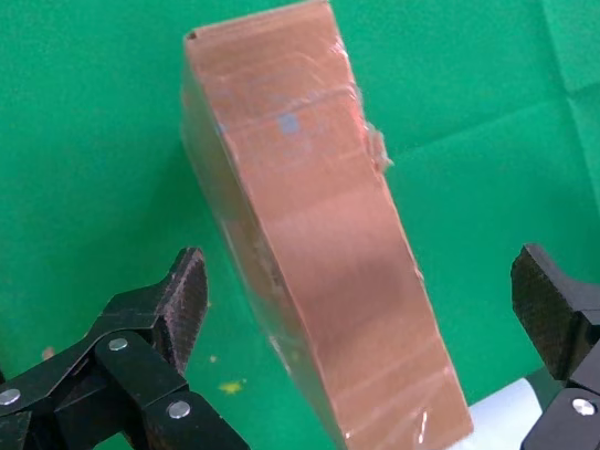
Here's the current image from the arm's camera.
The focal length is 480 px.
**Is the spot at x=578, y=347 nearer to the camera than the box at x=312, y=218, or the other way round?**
the spot at x=578, y=347

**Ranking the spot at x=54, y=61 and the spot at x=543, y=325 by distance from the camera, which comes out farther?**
the spot at x=54, y=61

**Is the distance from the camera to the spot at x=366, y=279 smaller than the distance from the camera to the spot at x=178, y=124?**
yep

